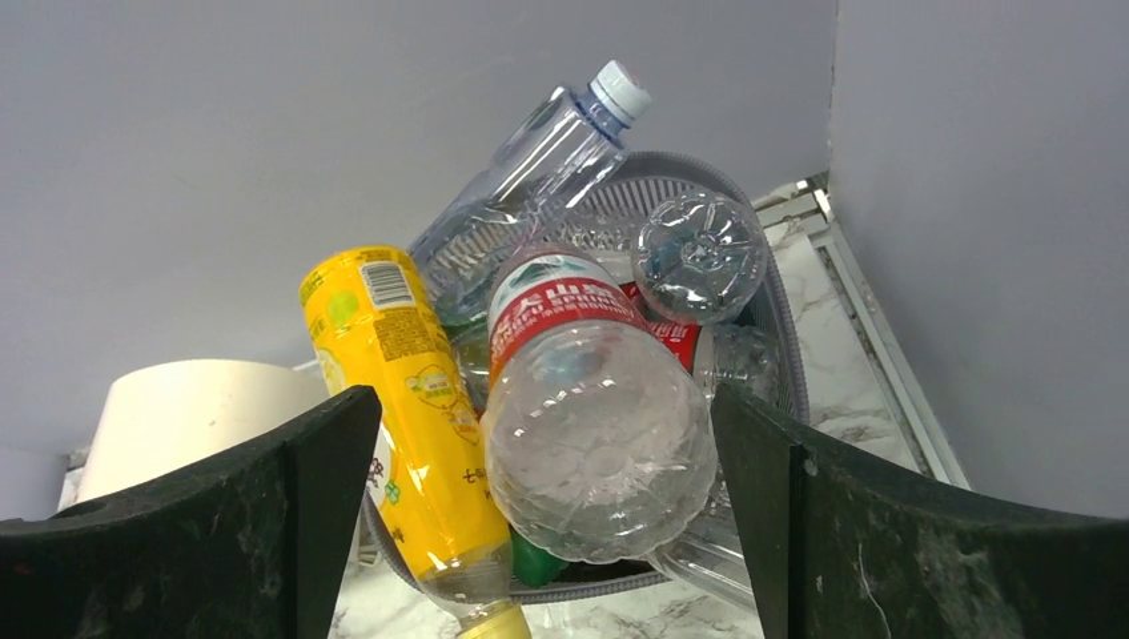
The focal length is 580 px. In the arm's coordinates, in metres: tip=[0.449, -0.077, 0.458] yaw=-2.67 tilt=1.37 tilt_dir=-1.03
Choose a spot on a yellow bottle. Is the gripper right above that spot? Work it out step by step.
Yellow bottle: at (406, 400)
Where the gripper would land: (594, 439)
Error right in the image: about -0.105 m
Error up in the image: about 0.042 m
Image right, in the arm's axes = (cos(yaw), sin(yaw)) = (cos(-2.67), sin(-2.67)) = (-0.891, -0.454)
Image up, in the arm's axes = (-sin(yaw), cos(yaw)) = (0.454, -0.891)
Move = error right * image right + error up * image up = -0.105 * (-0.891, -0.454) + 0.042 * (0.454, -0.891) = (0.113, 0.010) m
Goal = tip + move = (0.449, -0.077) + (0.113, 0.010) = (0.562, -0.067) m
Length of the move = sqrt(0.113^2 + 0.010^2) = 0.113 m
Lined up (within 0.02 m)? 0.113 >= 0.02, so no
